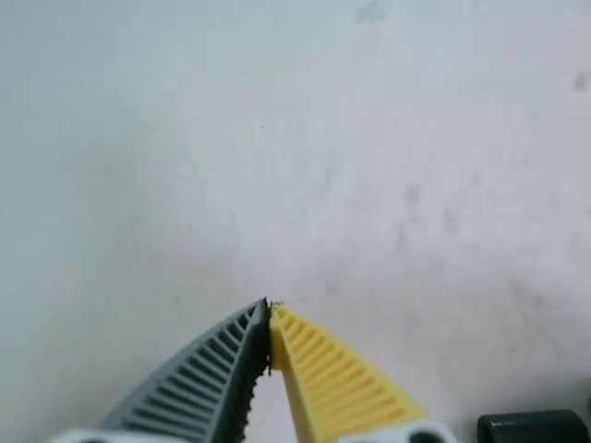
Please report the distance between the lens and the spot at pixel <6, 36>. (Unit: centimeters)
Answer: It's roughly 27.4 cm from the lens.
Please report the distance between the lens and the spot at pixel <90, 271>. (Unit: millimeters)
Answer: Close to 202 mm.
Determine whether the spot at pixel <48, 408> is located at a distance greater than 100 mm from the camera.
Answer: yes
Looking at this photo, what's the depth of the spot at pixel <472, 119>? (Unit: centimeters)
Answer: Its depth is about 22.5 cm.
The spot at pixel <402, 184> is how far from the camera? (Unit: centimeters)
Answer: It's about 21.5 cm away.
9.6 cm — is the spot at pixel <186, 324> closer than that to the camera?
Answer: no
